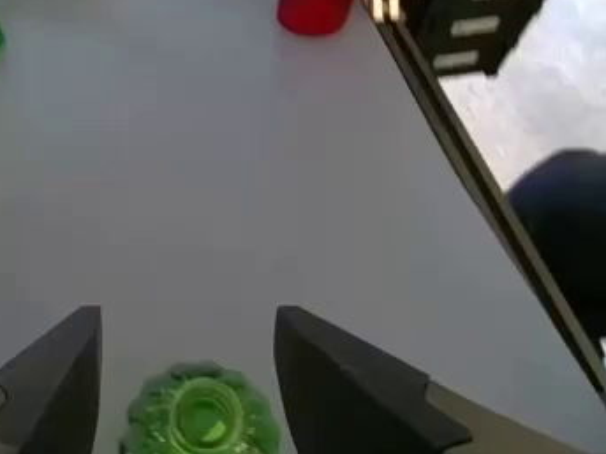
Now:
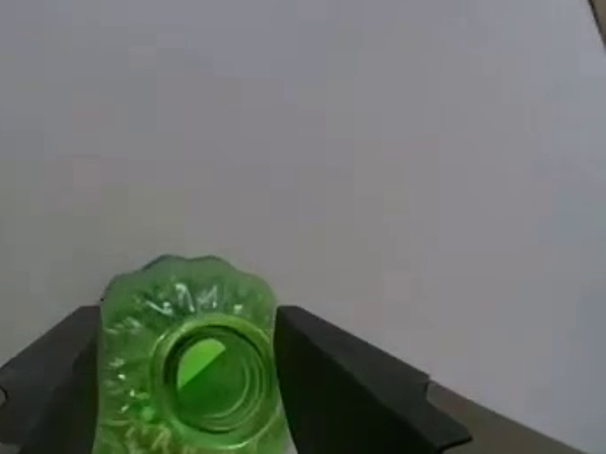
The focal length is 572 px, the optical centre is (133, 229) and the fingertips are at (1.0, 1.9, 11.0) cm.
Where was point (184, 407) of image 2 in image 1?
[190, 437]
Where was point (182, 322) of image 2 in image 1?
[184, 383]
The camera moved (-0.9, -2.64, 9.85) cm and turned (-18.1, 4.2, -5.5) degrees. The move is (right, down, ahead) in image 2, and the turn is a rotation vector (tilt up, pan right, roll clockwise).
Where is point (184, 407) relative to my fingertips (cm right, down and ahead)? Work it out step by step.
Same point in image 1: (190, 437)
Lens distortion: small
With the camera's turn undone = (190, 437) rotated by (18.1, -4.2, 5.5) degrees = (135, 250)
Parallax in y = 250 − 407 = -157 px
Pixels from centre = 250 − 229 = 21 px
Depth = (focal length × move down − pixels from centre × move ahead) ÷ parallax = (572 × (-2.64) − 21 × 9.85) ÷ (-157) = (-1510.08 − 206.85) ÷ (-157) = -1716.93 ÷ (-157) = 10.9 cm
Right of the camera = (x − centre x) × depth ÷ focal length = (184 − 133) × 10.9 ÷ 572 = 1.0 cm
Down from the camera = (y − centre y) × depth ÷ focal length = (407 − 229) × 10.9 ÷ 572 = 3.4 cm
Offset = (right, down, depth) − fingertips = (1.0, 3.4, 10.9) − (1.0, 1.9, 11.0) = (0.0, 1.5, -0.1) cm
Would the fingertips close on that exact spot? maybe
